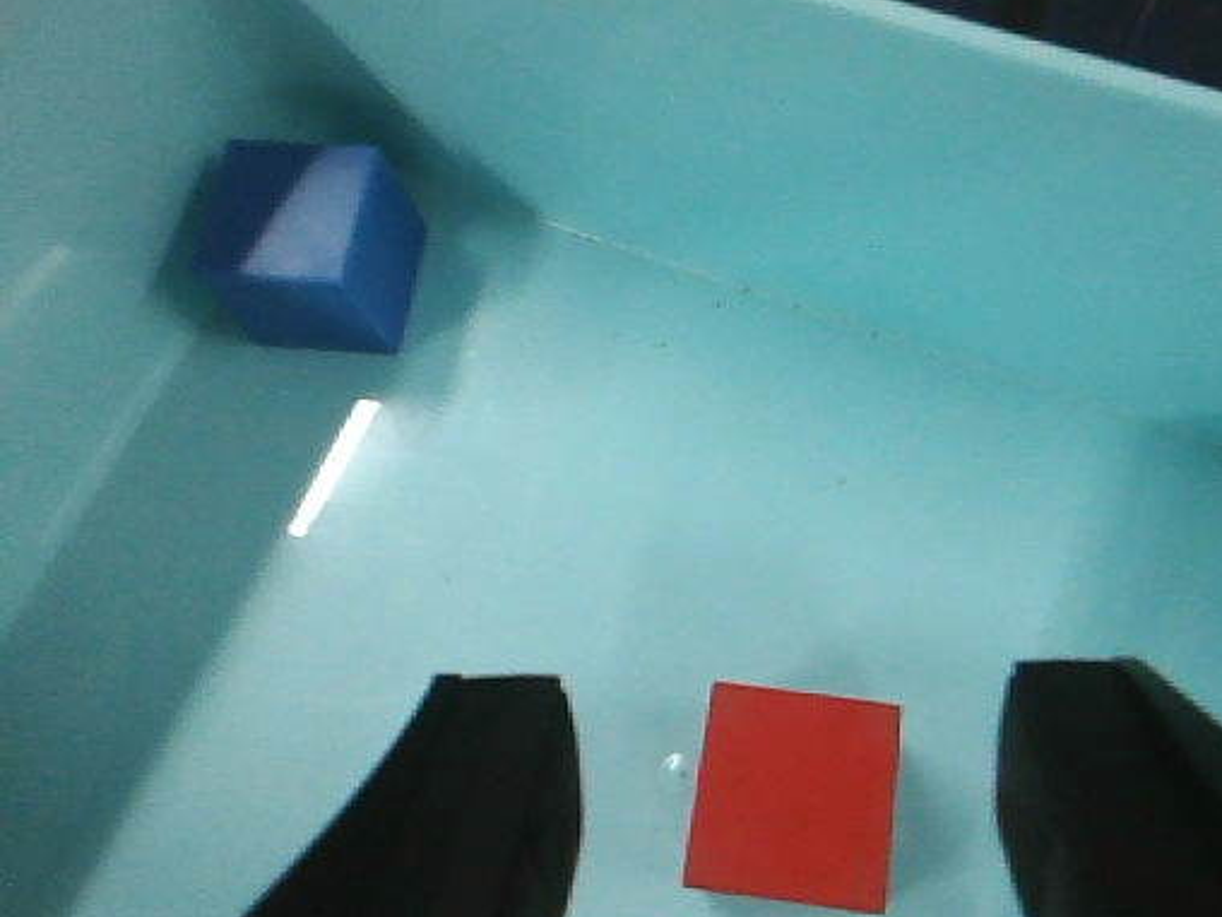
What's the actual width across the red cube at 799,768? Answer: Roughly 0.035 m.
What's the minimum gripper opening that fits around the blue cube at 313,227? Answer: Roughly 0.048 m.
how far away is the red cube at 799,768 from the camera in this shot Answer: Roughly 0.214 m.
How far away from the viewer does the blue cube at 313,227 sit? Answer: Roughly 0.260 m.
